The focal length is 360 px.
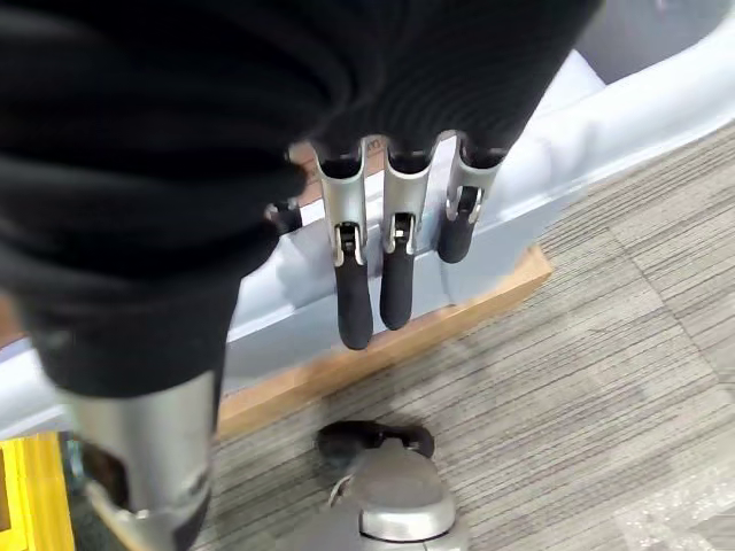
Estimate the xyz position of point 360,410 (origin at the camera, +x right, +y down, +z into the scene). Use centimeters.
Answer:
(1.6, 18.1, 57.4)

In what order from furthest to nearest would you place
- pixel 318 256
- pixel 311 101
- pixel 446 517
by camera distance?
pixel 446 517 > pixel 318 256 > pixel 311 101

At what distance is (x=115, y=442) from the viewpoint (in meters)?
0.074

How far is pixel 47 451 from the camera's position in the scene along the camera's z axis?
555 mm

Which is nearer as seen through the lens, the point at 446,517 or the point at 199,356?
the point at 199,356

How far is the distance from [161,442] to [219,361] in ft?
0.067

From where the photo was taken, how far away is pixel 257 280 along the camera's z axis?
0.551ft

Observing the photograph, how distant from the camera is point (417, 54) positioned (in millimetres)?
65

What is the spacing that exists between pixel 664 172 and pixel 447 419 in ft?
1.673

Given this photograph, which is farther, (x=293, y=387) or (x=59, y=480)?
(x=59, y=480)

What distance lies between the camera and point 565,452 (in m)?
0.508

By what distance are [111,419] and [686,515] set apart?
0.674m

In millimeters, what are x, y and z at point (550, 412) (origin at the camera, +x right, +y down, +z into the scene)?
(285, 167, 522)

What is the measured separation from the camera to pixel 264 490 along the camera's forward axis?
0.574 meters

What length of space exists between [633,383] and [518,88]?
58.8 cm

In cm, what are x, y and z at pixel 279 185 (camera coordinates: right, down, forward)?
(-1.3, -2.0, 6.7)

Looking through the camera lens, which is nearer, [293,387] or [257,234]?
[257,234]

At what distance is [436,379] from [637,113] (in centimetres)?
46.1

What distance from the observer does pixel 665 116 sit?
0.482ft

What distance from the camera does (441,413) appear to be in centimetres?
54.8

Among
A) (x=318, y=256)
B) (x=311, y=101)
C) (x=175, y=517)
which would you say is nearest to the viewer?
(x=311, y=101)

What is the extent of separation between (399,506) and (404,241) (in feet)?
0.709

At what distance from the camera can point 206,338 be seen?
70 mm
